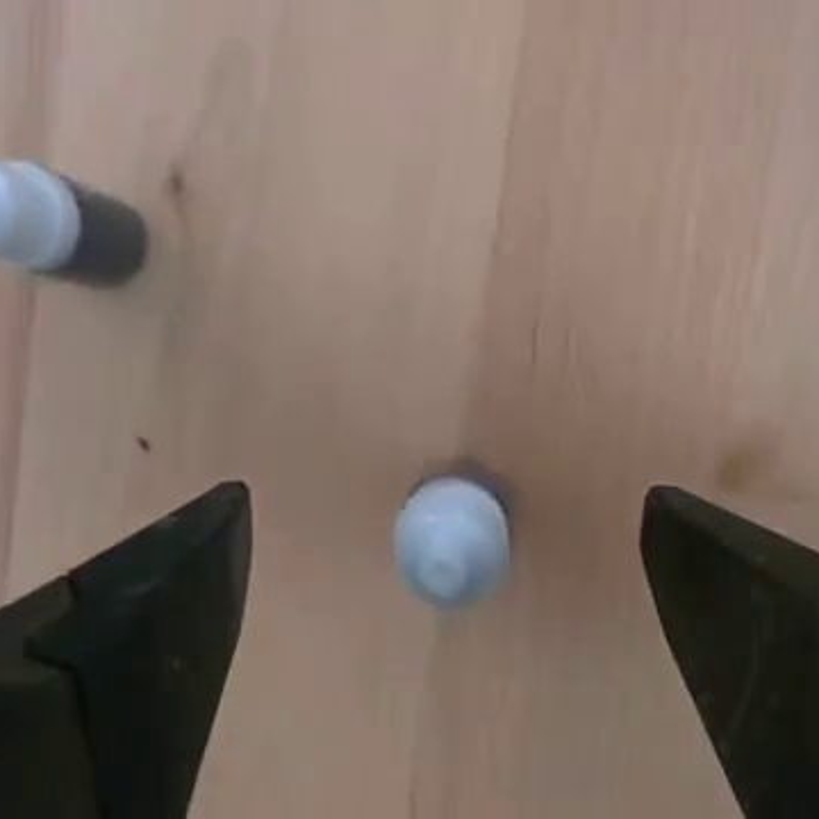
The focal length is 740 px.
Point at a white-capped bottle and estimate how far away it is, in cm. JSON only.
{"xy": [453, 540], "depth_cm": 10.1}
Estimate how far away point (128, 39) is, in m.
0.15
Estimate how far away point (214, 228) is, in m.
0.15
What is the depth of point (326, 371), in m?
0.15
